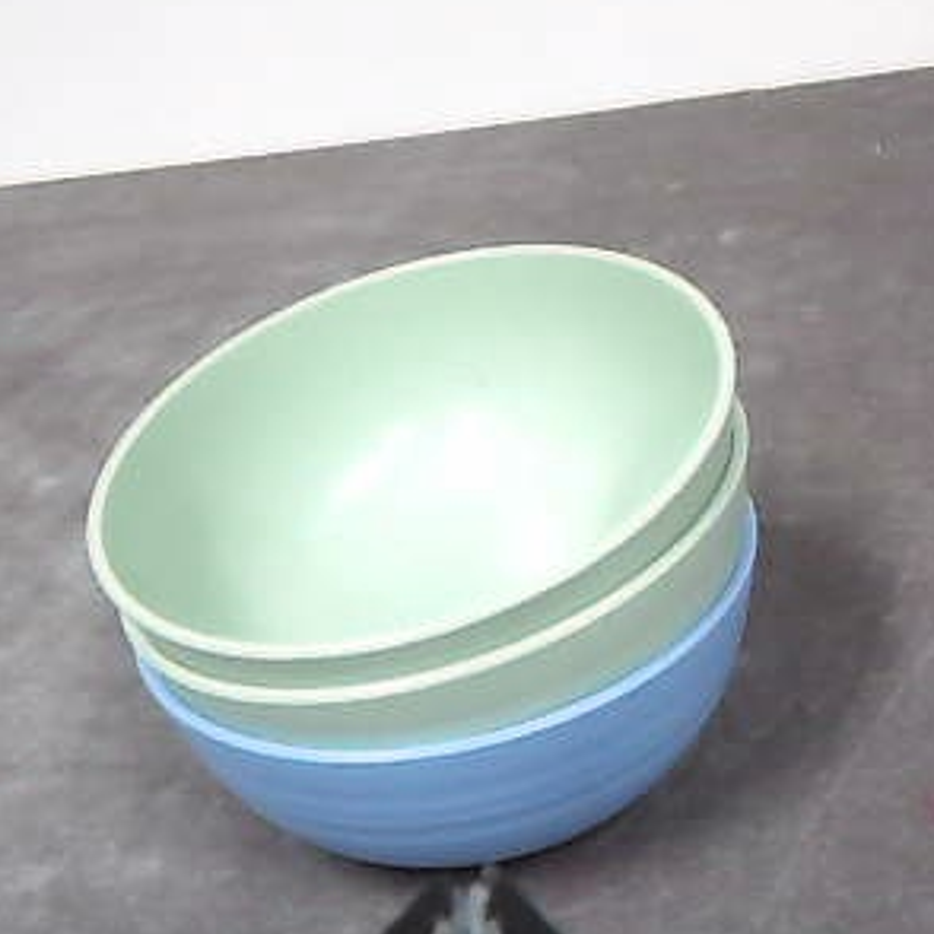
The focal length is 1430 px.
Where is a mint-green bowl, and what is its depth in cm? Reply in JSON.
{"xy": [414, 468], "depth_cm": 37.0}
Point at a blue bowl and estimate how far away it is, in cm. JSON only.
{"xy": [503, 792], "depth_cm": 26.7}
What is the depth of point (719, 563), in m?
0.27
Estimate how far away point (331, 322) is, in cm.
34.5
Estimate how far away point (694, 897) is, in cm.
29.1
